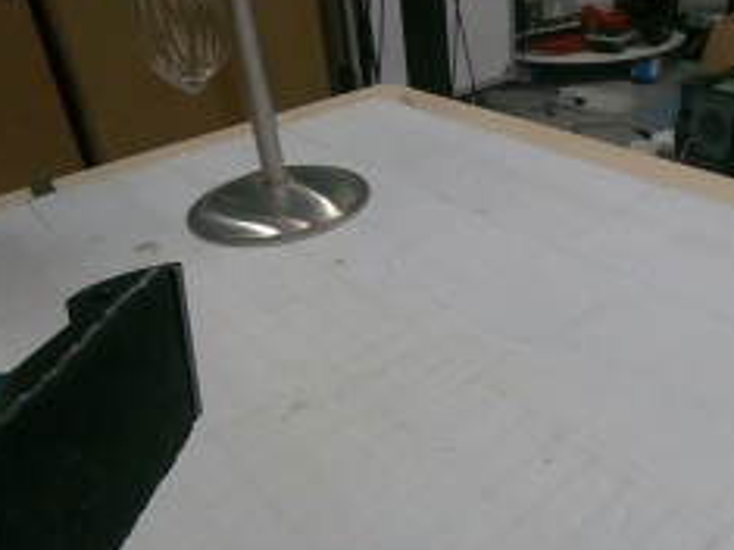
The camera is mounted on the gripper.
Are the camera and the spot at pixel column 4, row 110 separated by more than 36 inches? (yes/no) Yes
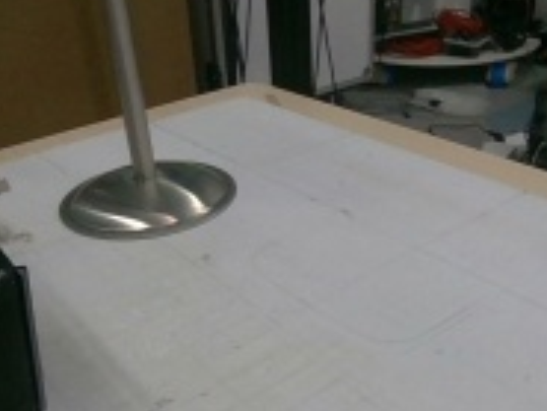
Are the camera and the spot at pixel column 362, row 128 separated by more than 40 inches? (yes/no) No
